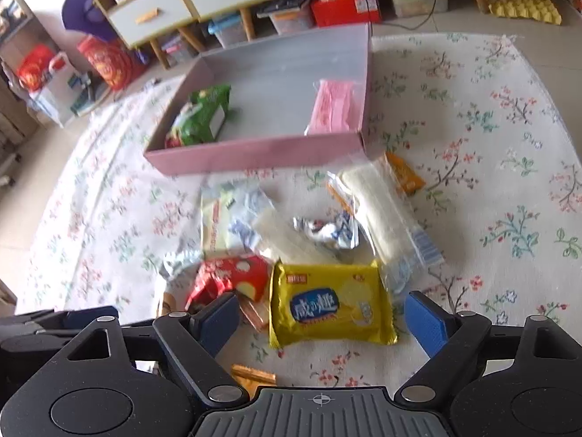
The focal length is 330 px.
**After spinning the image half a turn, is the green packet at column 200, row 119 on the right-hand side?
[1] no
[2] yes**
2

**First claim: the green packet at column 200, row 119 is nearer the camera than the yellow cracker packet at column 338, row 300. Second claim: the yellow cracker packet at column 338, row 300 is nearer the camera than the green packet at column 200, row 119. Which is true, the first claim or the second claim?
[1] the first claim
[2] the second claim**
2

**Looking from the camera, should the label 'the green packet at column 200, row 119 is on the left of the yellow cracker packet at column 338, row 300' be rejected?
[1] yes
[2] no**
2

